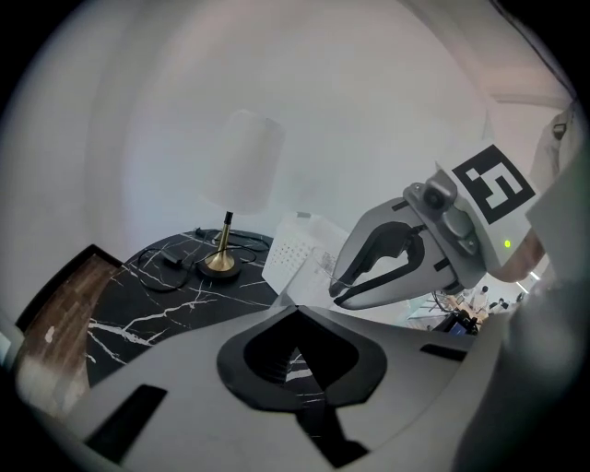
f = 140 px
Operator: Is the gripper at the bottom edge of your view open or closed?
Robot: Closed at the tips
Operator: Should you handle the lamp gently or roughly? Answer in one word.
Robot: Gently
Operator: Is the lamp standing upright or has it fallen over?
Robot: The lamp is standing upright.
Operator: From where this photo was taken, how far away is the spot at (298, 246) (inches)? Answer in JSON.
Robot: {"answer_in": 12.5}
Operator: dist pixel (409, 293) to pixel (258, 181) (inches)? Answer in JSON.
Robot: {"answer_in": 10.6}
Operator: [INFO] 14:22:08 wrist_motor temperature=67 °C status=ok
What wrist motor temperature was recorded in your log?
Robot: The log recorded a wrist motor temperature of 67 °C.
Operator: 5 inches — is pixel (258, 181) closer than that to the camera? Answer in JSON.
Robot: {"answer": false}
